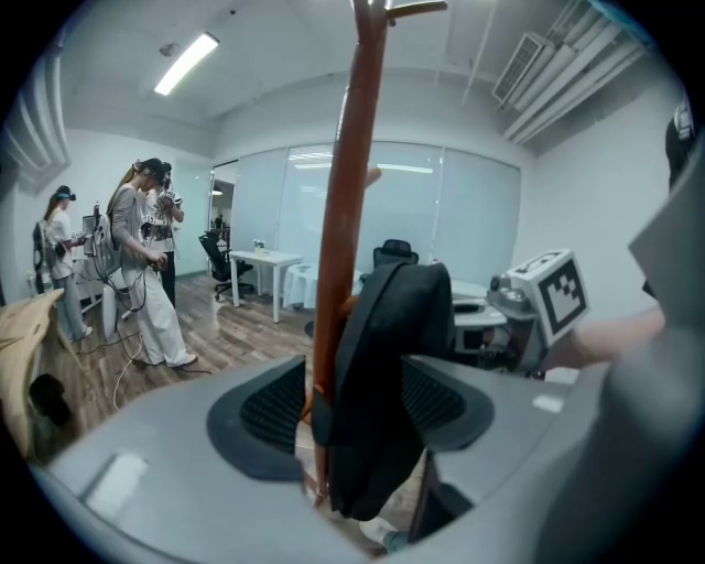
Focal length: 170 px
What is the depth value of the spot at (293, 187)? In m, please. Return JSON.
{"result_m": 2.20}
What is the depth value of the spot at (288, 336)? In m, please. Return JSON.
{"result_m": 1.72}
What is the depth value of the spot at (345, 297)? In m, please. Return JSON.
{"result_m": 0.15}
